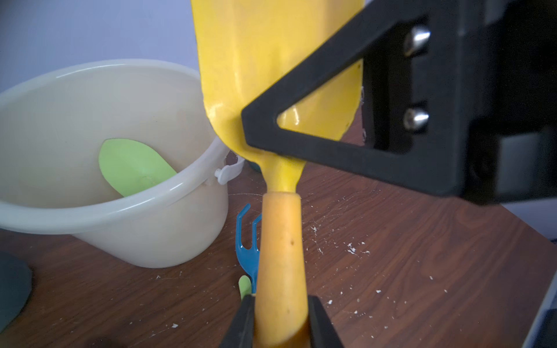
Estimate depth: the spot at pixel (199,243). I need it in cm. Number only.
25.5
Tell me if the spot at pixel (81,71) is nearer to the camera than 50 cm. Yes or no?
Yes
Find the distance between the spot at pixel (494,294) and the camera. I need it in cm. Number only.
31.8
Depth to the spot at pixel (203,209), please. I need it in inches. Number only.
8.5
